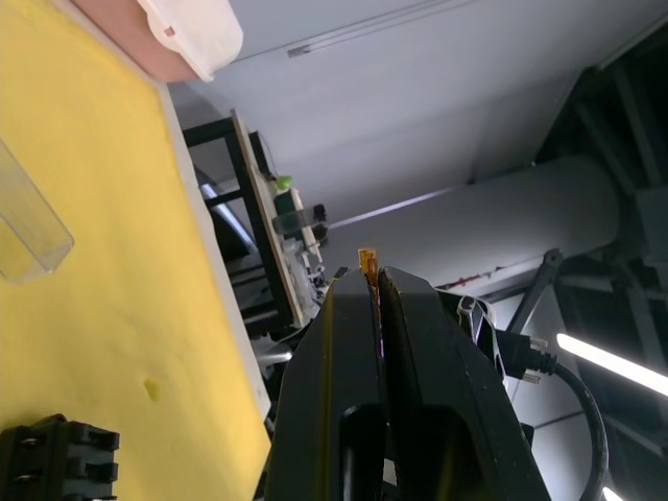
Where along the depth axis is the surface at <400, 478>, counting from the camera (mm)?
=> 65mm.
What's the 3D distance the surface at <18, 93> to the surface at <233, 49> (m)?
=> 0.411m.
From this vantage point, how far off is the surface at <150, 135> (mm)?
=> 505mm.
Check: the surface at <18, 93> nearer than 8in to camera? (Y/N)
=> N.
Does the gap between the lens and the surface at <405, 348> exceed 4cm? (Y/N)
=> Y.
